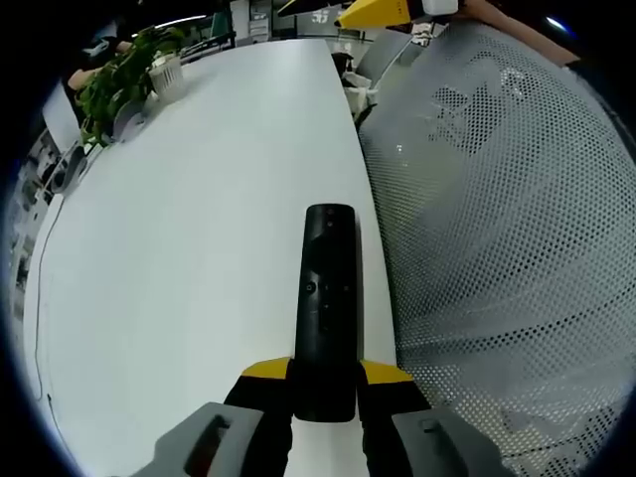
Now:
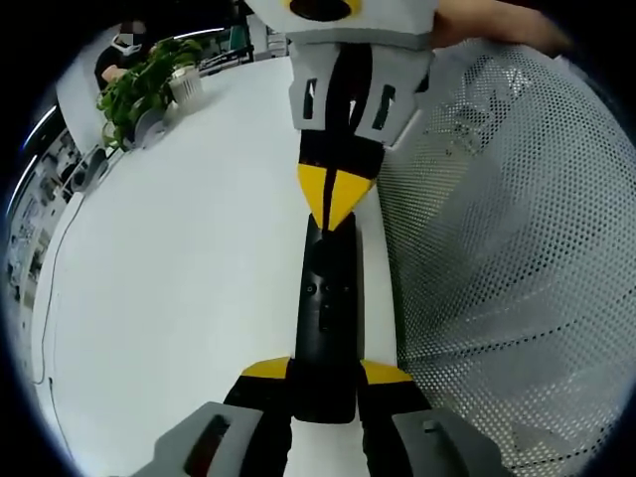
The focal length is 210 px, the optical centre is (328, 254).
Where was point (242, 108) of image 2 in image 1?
[226, 96]
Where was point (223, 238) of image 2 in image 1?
[212, 236]
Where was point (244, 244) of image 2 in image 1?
[236, 242]
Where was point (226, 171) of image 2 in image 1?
[211, 163]
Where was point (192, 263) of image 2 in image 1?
[182, 265]
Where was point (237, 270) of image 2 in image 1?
[229, 270]
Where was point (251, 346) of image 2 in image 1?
[252, 348]
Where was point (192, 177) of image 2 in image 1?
[175, 171]
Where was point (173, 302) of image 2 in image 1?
[165, 307]
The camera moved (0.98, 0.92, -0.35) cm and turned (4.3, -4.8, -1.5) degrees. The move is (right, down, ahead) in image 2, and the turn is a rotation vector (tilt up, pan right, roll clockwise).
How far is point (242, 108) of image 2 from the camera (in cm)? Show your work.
Match in image 1: (226, 96)
Lens distortion: too large to triangulate
Estimated depth ≈ 32.9 cm
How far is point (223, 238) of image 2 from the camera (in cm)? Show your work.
Match in image 1: (212, 236)
Lens distortion: too large to triangulate
Estimated depth ≈ 17.4 cm
